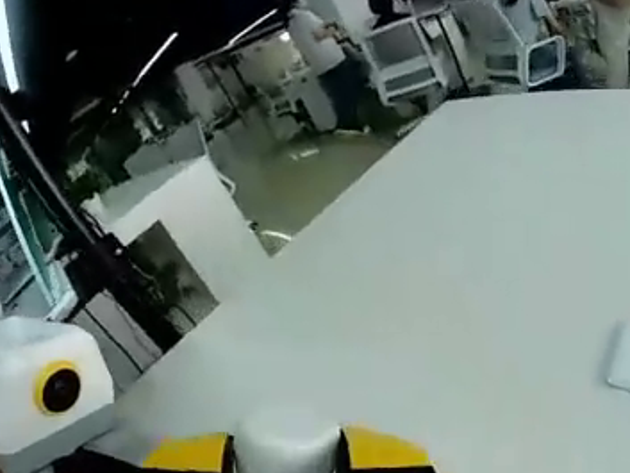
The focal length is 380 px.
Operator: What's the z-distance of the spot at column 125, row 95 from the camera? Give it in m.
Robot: 4.26m
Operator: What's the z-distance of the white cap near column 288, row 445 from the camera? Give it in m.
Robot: 0.09m
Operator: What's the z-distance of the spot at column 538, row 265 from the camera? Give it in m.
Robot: 0.30m
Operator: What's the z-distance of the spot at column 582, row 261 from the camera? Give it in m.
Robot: 0.27m
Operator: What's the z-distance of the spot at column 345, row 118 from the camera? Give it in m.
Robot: 3.55m
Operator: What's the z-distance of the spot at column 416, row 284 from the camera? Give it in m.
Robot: 0.36m
